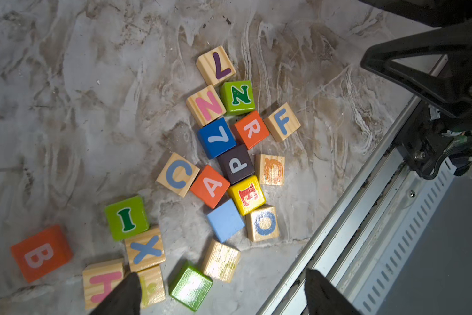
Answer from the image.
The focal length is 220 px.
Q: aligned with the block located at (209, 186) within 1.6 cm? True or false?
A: False
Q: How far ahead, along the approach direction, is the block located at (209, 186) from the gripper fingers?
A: 11.3 cm
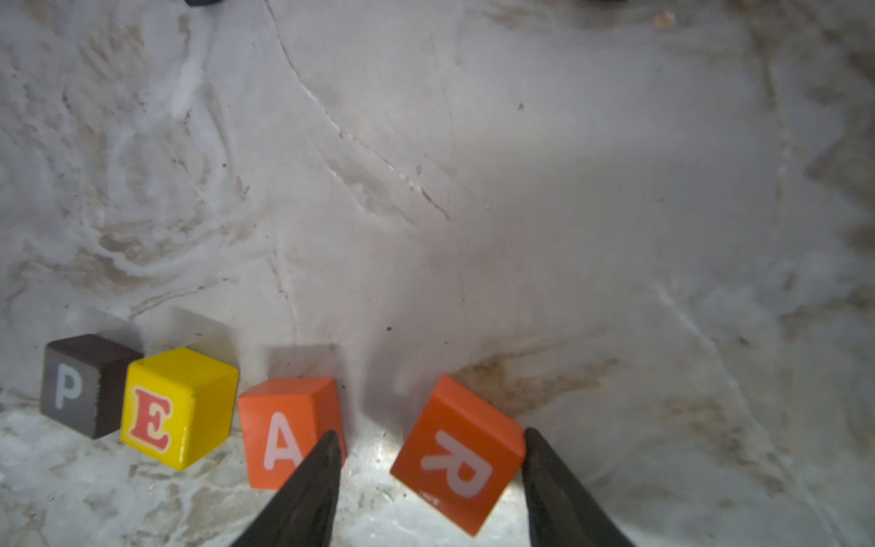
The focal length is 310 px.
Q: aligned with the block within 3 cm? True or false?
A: False
